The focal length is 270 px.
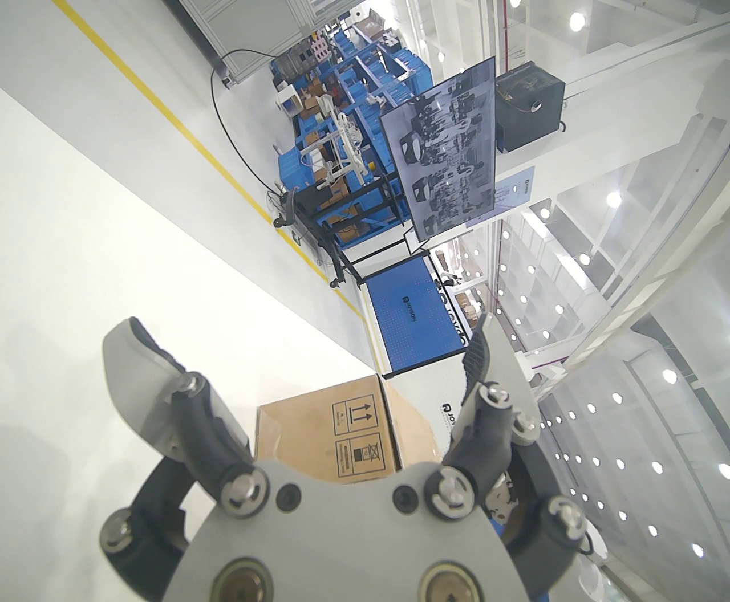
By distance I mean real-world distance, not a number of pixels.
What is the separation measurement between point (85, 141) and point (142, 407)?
1.390 m

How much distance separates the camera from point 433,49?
449.7 centimetres

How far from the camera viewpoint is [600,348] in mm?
5010

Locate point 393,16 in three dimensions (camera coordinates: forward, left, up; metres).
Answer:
(4.580, -0.812, 5.215)

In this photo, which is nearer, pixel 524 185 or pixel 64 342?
pixel 64 342

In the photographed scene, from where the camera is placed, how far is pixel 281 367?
41.5 centimetres

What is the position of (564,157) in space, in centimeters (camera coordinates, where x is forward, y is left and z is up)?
(299.5, -249.7, 171.4)

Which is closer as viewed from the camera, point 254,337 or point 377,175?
point 254,337

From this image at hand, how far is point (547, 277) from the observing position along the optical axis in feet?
17.395

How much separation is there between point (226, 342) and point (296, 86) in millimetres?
5165

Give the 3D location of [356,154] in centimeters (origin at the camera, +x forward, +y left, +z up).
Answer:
(260.9, -7.1, 146.6)

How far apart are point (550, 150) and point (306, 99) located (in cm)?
344.2

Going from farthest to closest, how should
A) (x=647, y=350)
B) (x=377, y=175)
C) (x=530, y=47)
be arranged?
(x=647, y=350) > (x=530, y=47) > (x=377, y=175)

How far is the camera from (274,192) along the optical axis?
2.490 meters

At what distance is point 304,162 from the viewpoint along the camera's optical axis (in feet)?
9.771

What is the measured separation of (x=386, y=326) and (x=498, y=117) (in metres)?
2.650

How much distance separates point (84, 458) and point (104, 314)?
0.105 meters

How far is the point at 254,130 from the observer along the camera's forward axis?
263.8 centimetres

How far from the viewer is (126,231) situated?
25.3 centimetres

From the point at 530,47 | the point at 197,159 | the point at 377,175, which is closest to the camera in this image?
the point at 197,159

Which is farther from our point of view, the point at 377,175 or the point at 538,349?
the point at 538,349

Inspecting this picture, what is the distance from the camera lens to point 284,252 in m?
2.209

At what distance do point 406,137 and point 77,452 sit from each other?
2.304 m
